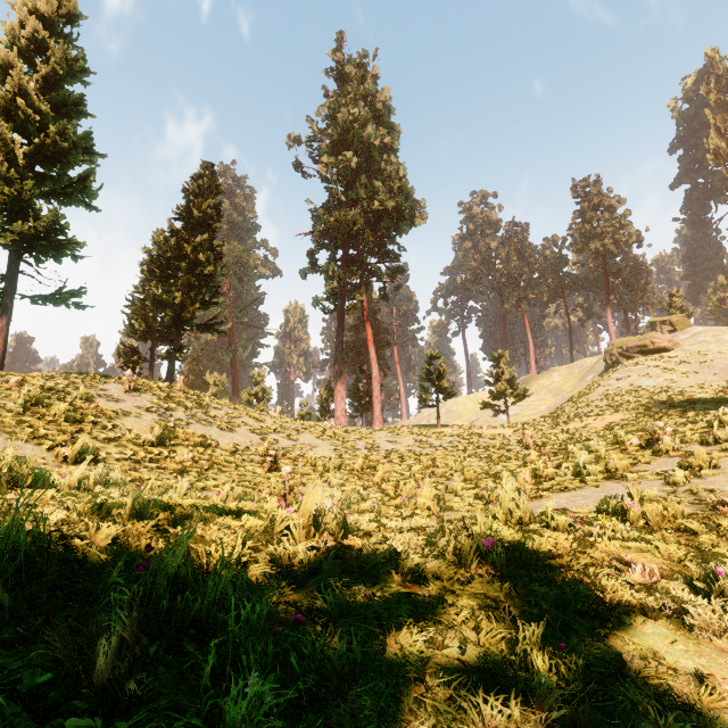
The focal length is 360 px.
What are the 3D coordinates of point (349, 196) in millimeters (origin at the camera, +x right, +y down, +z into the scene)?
(-1434, -16925, 36719)

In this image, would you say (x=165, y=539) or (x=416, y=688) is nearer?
(x=416, y=688)

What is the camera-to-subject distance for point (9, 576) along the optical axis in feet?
5.65

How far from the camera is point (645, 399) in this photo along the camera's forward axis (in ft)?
74.5

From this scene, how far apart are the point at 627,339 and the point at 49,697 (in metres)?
45.4

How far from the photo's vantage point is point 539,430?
22359 mm

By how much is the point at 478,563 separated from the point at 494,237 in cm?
7450

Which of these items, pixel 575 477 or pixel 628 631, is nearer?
pixel 628 631

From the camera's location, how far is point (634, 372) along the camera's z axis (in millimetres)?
28969

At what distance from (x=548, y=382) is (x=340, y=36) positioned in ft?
167

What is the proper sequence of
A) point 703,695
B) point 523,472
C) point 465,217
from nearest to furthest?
point 703,695, point 523,472, point 465,217

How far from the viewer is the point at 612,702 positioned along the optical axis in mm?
1722

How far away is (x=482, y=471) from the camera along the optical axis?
41.2ft

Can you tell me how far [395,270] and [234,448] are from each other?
27824 mm

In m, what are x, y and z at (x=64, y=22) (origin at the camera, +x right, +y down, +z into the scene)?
(-12.80, -14.59, 15.54)

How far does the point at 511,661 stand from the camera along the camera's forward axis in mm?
1814

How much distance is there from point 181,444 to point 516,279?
6677cm

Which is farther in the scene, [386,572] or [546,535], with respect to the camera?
[546,535]

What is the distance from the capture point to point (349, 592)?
2.37 metres

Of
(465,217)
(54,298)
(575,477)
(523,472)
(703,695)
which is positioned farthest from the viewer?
(465,217)

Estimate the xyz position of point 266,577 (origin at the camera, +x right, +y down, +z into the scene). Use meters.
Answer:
(-0.63, 1.39, 2.37)

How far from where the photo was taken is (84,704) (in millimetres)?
1207

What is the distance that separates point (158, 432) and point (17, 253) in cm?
923
